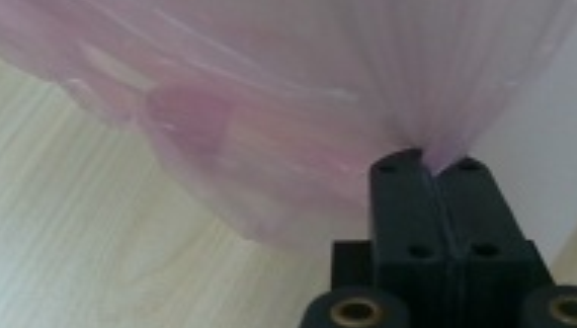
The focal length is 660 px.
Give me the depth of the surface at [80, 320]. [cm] 22.4 cm.
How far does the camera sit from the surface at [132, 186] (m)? 0.250 m.
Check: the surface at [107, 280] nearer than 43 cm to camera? Yes.
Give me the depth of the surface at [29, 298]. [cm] 23.9 cm.
